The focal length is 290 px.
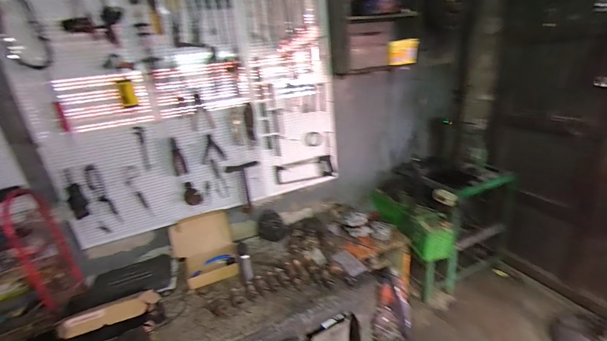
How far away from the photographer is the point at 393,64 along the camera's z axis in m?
1.806

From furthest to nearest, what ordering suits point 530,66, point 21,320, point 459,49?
point 459,49, point 530,66, point 21,320

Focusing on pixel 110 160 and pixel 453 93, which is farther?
pixel 453 93

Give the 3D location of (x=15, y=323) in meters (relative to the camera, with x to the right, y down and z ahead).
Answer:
(-1.194, 0.633, 1.201)

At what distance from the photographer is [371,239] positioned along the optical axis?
1854mm

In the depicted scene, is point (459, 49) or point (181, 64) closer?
point (181, 64)

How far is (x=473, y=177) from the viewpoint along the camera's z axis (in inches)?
76.32

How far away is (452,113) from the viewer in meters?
2.106

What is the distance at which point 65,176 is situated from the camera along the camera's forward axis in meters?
1.250

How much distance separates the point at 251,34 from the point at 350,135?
0.903 m

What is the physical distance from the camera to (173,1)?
1.299m

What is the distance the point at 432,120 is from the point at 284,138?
1.139 m

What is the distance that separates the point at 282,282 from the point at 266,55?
3.888ft

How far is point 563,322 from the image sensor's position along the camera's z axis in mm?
1755

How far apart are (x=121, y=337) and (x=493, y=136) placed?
2536mm

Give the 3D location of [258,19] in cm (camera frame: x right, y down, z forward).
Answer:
(-22.9, -77.2, 148.3)

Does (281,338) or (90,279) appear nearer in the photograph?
(281,338)

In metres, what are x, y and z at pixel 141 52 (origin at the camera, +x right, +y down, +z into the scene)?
(-0.777, -0.567, 1.390)

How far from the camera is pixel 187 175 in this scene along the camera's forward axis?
155.5 centimetres

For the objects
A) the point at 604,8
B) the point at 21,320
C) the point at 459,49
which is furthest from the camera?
the point at 459,49

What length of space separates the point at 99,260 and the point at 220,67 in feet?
3.730

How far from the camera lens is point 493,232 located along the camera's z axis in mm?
1959

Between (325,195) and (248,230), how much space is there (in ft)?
1.978
